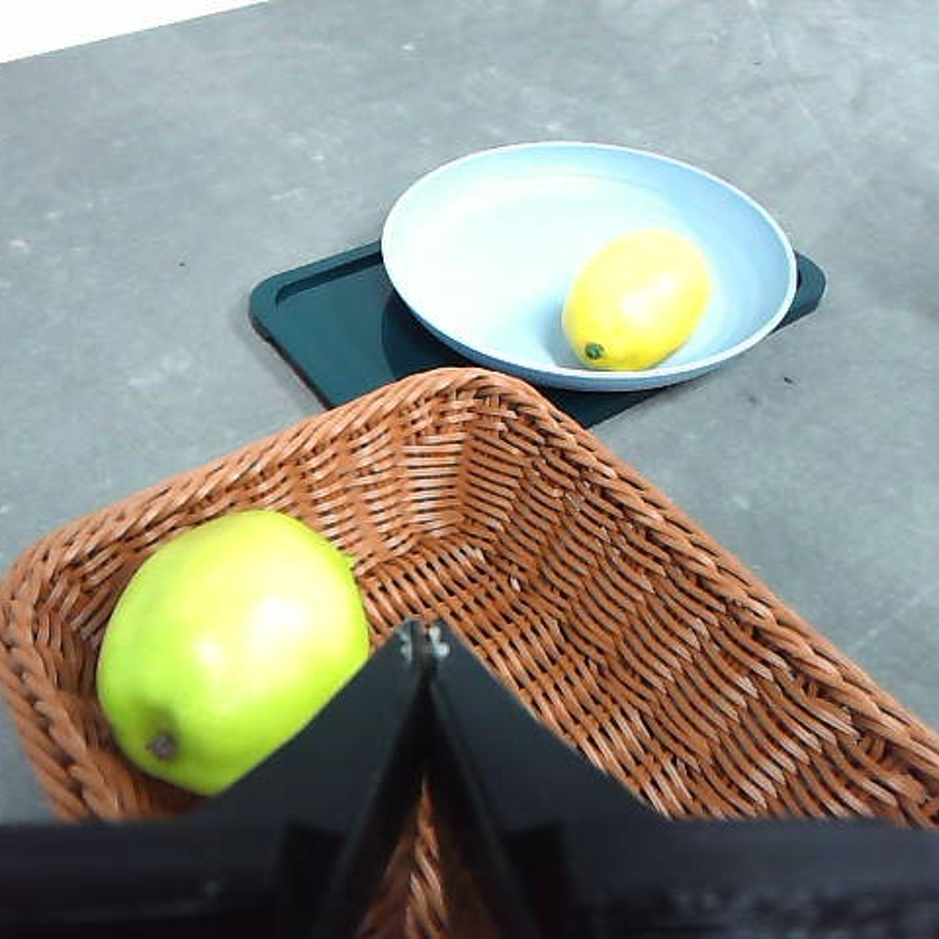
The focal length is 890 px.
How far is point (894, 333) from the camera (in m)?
0.45
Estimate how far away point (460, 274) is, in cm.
46.9
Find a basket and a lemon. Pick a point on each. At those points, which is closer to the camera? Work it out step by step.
Basket: at (568, 568), depth ~ 31.1 cm
Lemon: at (634, 300), depth ~ 38.7 cm
Depths: 31.1 < 38.7
Closer to the camera: basket
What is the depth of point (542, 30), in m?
0.69
